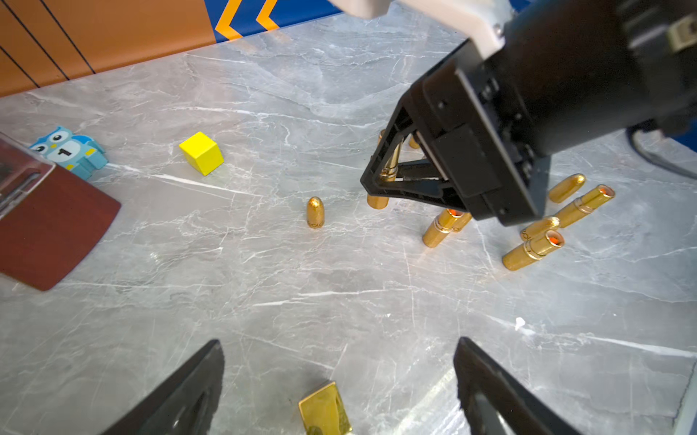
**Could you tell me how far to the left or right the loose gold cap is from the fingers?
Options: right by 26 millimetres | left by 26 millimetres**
left by 26 millimetres

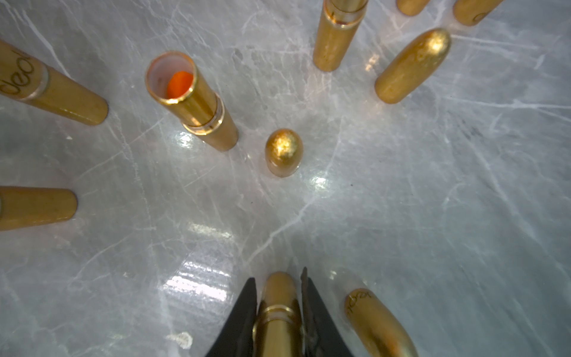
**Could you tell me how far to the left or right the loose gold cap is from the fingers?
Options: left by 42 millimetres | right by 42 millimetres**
right by 42 millimetres

